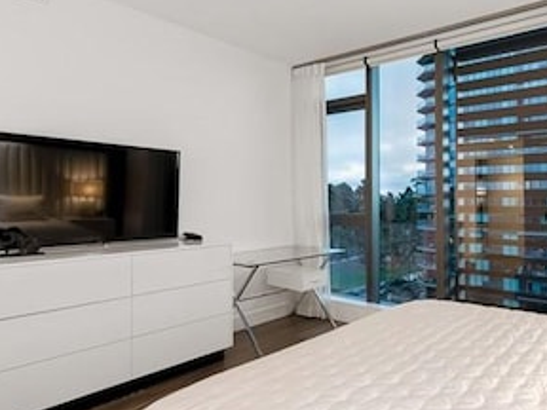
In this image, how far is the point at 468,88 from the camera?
3.45 metres

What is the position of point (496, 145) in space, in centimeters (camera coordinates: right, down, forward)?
(174, -46, 328)

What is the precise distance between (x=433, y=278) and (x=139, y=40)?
2960mm

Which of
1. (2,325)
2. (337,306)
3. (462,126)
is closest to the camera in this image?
(2,325)

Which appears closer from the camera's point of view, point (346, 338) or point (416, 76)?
point (346, 338)

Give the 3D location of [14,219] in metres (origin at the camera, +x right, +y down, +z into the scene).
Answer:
(-1.42, 0.08, 2.65)

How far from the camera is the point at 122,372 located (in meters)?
2.69

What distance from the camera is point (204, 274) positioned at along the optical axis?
3.11 metres

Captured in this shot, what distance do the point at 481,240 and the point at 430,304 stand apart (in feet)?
5.33

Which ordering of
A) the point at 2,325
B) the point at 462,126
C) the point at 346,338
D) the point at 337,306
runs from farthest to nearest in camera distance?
the point at 337,306 → the point at 462,126 → the point at 2,325 → the point at 346,338

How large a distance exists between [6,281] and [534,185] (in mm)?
3325

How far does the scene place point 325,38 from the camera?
373cm

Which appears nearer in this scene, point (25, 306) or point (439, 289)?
point (25, 306)

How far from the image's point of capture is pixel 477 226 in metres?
3.42

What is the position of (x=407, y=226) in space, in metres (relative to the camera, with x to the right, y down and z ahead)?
(1.25, 0.20, 3.96)

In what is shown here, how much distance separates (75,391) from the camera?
2.51 m

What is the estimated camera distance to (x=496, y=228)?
3301 mm

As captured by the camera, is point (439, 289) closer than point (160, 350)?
No

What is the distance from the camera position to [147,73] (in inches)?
134

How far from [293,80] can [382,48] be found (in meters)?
0.98

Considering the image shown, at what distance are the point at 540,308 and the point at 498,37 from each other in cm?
202

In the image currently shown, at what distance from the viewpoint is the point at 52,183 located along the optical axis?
2784 millimetres

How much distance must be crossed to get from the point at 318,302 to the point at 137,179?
80.1 inches
